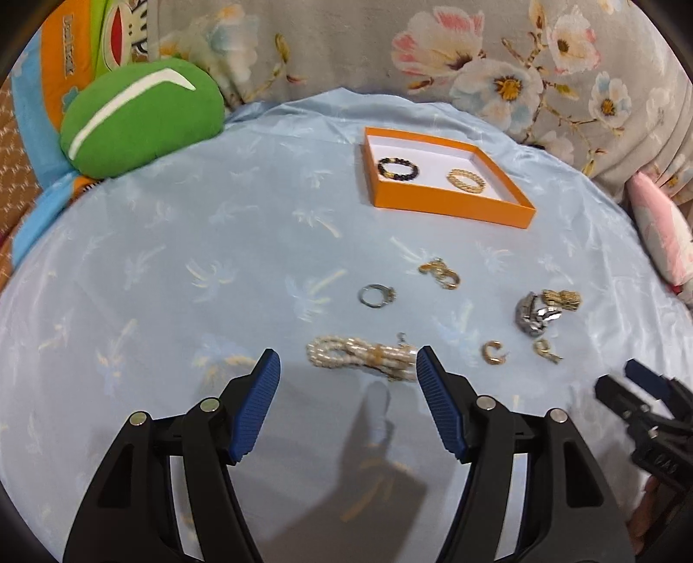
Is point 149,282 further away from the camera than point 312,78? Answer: no
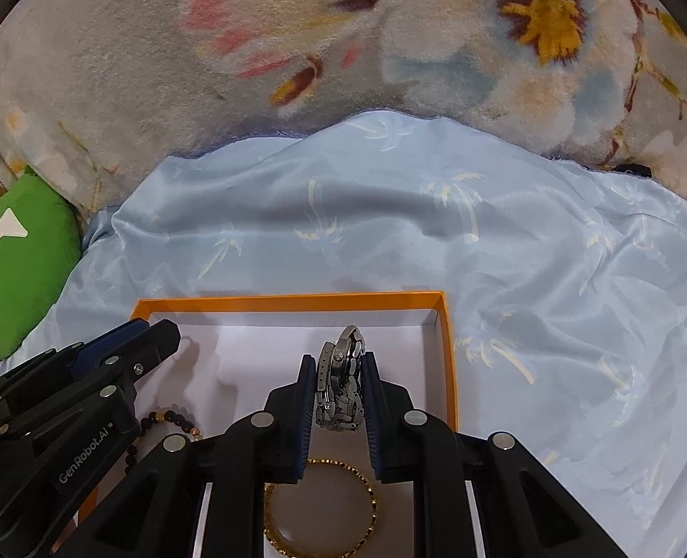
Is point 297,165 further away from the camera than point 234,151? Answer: no
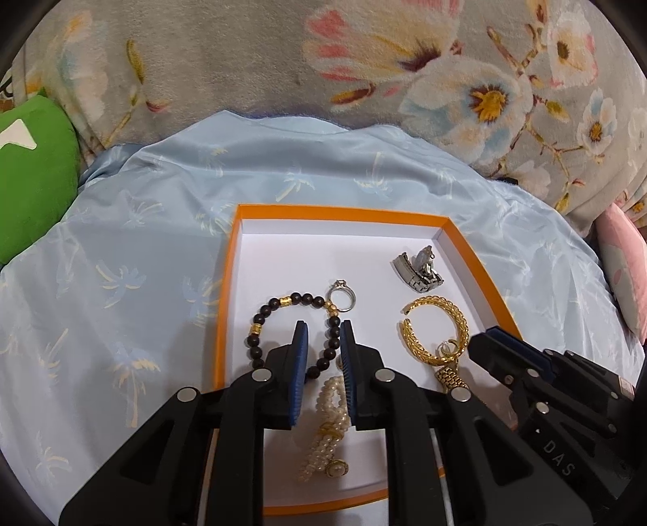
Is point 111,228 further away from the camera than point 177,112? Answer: no
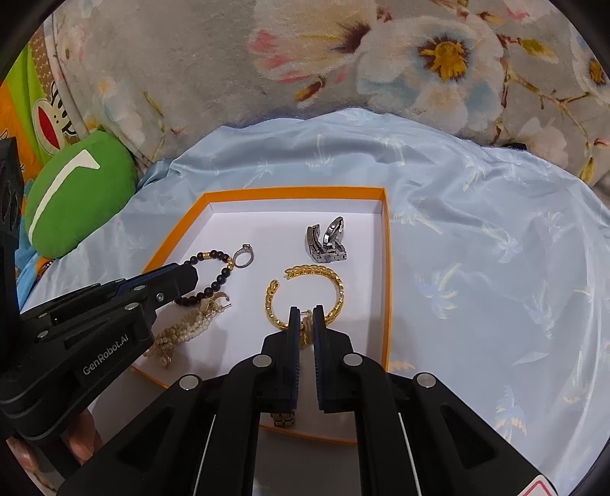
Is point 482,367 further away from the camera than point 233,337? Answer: no
